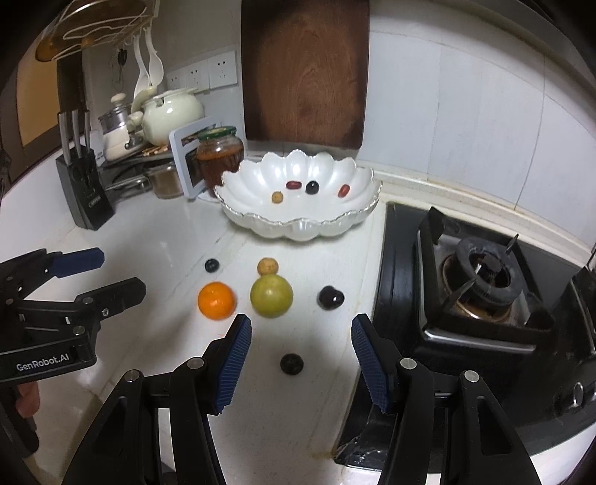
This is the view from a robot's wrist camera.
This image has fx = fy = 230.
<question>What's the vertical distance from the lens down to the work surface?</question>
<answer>0.224m</answer>
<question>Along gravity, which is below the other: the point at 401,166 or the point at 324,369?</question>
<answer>the point at 324,369</answer>
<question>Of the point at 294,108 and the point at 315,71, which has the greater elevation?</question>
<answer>the point at 315,71</answer>
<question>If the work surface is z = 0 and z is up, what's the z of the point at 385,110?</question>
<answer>0.181m</answer>
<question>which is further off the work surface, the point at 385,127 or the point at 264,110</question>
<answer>the point at 264,110</answer>
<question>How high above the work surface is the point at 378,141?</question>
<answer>0.112m</answer>
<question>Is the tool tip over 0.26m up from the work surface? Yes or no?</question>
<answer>no</answer>
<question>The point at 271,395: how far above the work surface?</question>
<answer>0.000m</answer>
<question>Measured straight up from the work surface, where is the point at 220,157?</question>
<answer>0.098m</answer>
